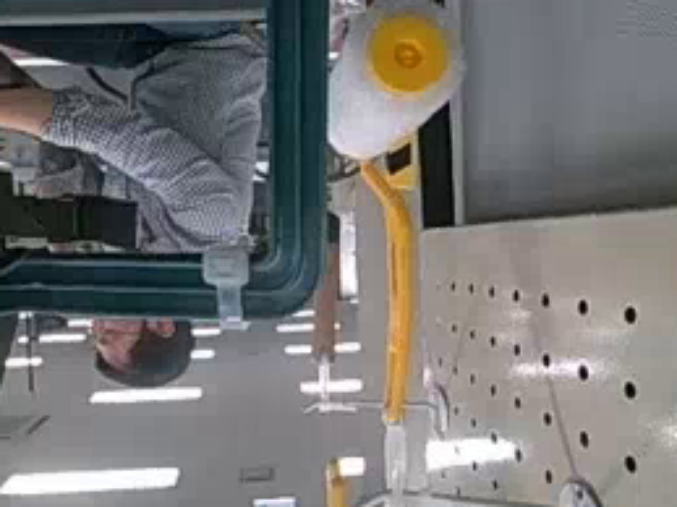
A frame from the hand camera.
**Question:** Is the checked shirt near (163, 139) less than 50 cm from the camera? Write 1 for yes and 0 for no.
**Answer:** 0

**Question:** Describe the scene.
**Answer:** The view is upside down, showing a pegboard on the right with tools hanging from hooks, including one with a long yellow handle and a fluffy white head. On the left, a person in a checked shirt is seen partly through a dark green frame. Bright strip lights line the ceiling.

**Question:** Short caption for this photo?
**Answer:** Upside-down view of a store pegboard display

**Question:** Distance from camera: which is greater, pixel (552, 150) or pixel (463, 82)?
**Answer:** pixel (463, 82)

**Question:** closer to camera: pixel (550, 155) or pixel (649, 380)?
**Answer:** pixel (649, 380)

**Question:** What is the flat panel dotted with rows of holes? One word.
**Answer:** Pegboard

